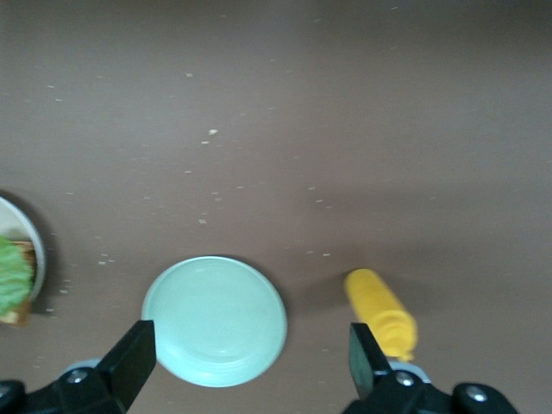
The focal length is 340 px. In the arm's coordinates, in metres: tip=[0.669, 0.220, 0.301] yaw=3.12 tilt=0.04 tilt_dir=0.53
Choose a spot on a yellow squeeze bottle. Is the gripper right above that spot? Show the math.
Yellow squeeze bottle: pixel (376, 305)
Spot straight below the gripper: (276, 220)
Offset right in the image ≈ 0.112 m
Offset up in the image ≈ -0.076 m
Image right, in the arm's axes = (cos(yaw), sin(yaw)) = (cos(3.12), sin(3.12)) = (-1.000, 0.022)
Image up, in the arm's axes = (-sin(yaw), cos(yaw)) = (-0.022, -1.000)
Move = offset right × image right + offset up × image up = 0.112 × (-1.000, 0.022) + (-0.076) × (-0.022, -1.000) = (-0.110, 0.078) m
Target = tip + move = (0.669, 0.220) + (-0.110, 0.078) = (0.559, 0.298) m
Length of the move = √((-0.110)² + 0.078²) = 0.135 m
Lined up (within 0.02 m)? 0.135 ≥ 0.02, so no
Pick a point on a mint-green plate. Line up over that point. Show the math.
Mint-green plate: pixel (217, 312)
Spot straight below the gripper: (276, 220)
Offset right in the image ≈ -0.088 m
Offset up in the image ≈ -0.136 m
Image right, in the arm's axes = (cos(yaw), sin(yaw)) = (cos(3.12), sin(3.12)) = (-1.000, 0.022)
Image up, in the arm's axes = (-sin(yaw), cos(yaw)) = (-0.022, -1.000)
Move = offset right × image right + offset up × image up = -0.088 × (-1.000, 0.022) + (-0.136) × (-0.022, -1.000) = (0.091, 0.134) m
Target = tip + move = (0.669, 0.220) + (0.091, 0.134) = (0.760, 0.354) m
Length of the move = √(0.091² + 0.134²) = 0.162 m
Lined up to begin with (within 0.02 m)? 0.162 ≥ 0.02, so no
